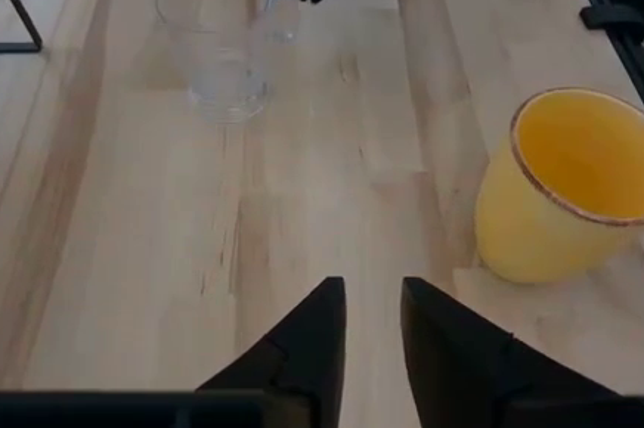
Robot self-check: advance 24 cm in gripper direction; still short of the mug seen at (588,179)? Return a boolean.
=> False
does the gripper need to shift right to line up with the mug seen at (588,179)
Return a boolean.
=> True
